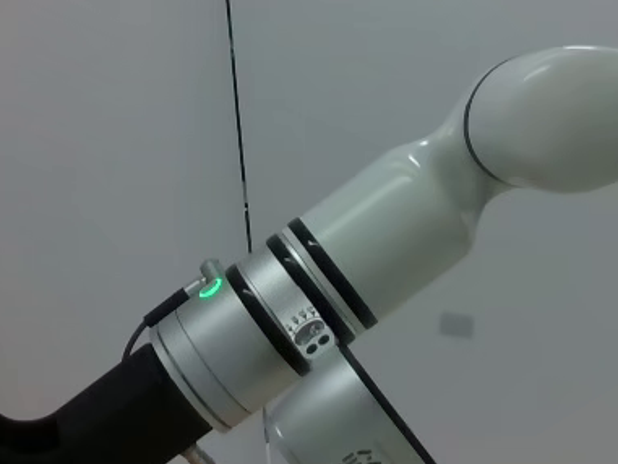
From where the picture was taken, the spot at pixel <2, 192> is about 67.5 centimeters away.
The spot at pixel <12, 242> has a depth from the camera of 67.4 centimeters.
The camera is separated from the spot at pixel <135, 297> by 79.3 centimeters.
